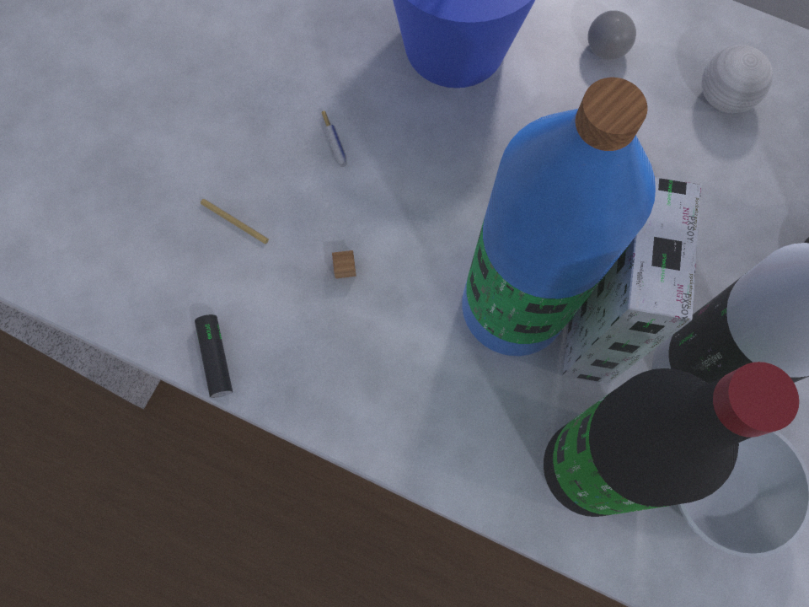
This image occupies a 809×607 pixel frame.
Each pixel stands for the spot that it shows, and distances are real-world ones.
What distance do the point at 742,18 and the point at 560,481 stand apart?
0.486 m

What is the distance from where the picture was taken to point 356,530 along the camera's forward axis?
59.53 inches

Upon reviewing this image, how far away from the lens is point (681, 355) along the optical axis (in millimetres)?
581

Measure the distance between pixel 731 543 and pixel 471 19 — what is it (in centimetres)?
44.0

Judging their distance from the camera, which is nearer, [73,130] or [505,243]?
[505,243]

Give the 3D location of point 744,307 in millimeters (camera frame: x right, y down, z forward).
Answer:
(207, 2, 477)

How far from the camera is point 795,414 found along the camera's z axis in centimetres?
33.1

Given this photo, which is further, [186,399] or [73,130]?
[186,399]

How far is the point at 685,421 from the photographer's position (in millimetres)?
382

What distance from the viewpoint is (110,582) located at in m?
1.477

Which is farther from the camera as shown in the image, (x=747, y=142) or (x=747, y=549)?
(x=747, y=142)

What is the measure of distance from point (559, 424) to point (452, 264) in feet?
0.524

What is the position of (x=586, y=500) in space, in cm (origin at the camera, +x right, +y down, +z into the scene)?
(12.5, 13.5, 53.9)

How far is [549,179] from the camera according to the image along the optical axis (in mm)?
403

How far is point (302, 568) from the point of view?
1490 millimetres

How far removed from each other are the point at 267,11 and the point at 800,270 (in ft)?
1.739

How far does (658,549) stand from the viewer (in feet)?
1.979
